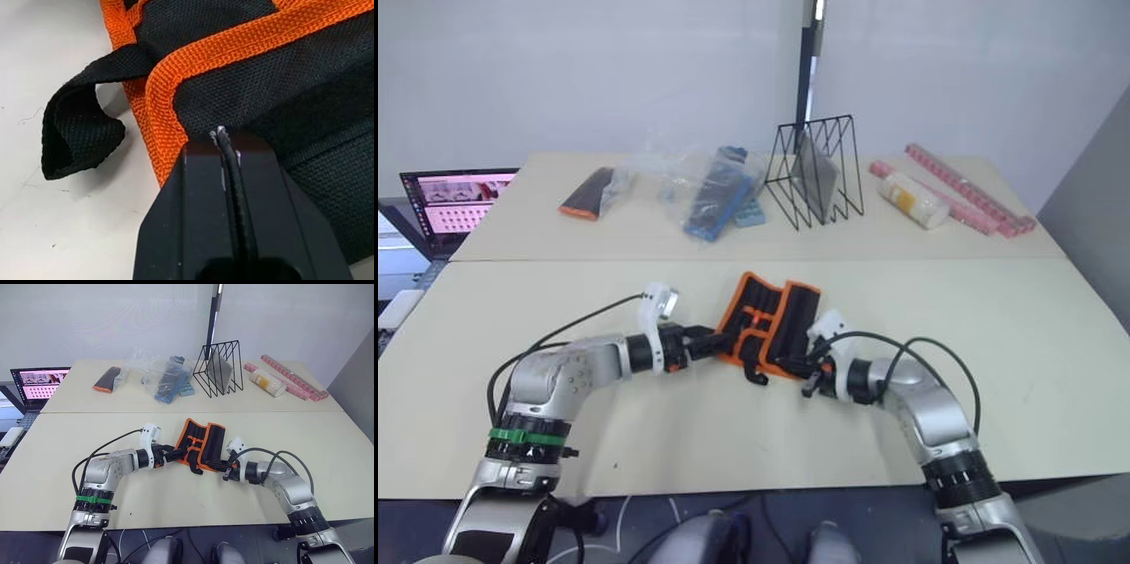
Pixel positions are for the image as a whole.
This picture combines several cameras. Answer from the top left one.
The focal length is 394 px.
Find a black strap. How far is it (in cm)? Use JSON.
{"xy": [77, 134], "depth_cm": 11.3}
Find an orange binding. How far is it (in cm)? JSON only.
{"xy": [260, 44], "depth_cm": 11.2}
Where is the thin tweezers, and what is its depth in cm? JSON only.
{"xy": [227, 153], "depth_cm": 8.8}
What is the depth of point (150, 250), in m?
0.062
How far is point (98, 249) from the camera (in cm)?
10.7
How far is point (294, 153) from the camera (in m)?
0.097
